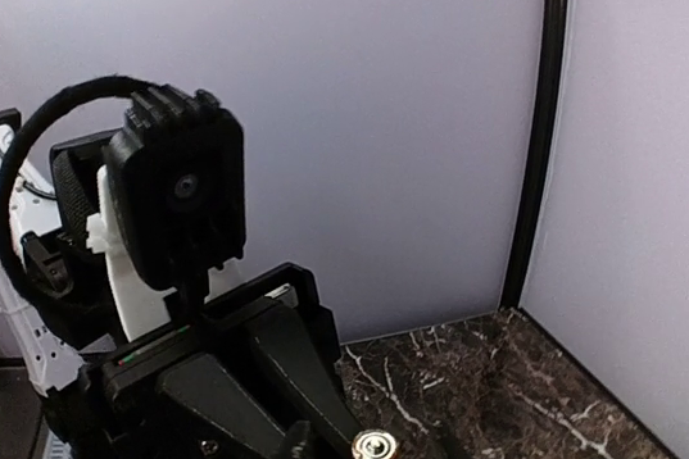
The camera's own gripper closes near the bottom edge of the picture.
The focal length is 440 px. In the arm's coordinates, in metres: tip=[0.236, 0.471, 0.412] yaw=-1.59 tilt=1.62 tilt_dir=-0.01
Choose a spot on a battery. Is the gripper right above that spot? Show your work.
Battery: pixel (374, 448)
Going straight down, the gripper lands at: (370, 437)
Offset right in the picture: about 0.000 m
Offset up in the picture: about -0.005 m
Picture right, in the arm's axes = (cos(yaw), sin(yaw)) = (cos(-1.59), sin(-1.59)) = (-0.019, -1.000)
Picture up, in the arm's axes = (-sin(yaw), cos(yaw)) = (1.000, -0.019)
Move = offset right * picture right + offset up * picture up = 0.000 * (-0.019, -1.000) + (-0.005) * (1.000, -0.019) = (-0.005, 0.000) m
Target = tip + move = (0.236, 0.471) + (-0.005, 0.000) = (0.231, 0.471) m
Distance to move = sqrt((-0.005)^2 + 0.000^2) = 0.005 m
Lined up (within 0.02 m)? 0.005 < 0.02, so yes
